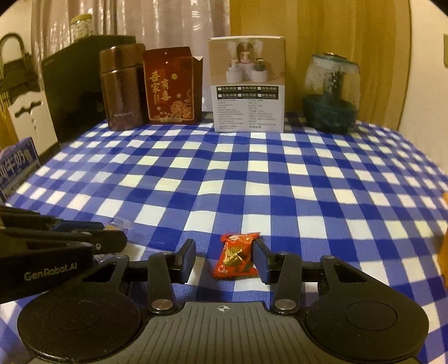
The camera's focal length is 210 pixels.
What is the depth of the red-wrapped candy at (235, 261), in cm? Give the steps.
Actual span ~ 3.4 cm
Edges: (235, 278), (236, 234)
Span in the image = sqrt((236 - 235)**2 + (278 - 234)**2) = 44 px
Distance = focal length * actual span / span in the image = 210 * 3.4 / 44 = 16.2 cm
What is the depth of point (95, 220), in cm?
19.9
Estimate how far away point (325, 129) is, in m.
0.376
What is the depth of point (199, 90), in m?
0.397
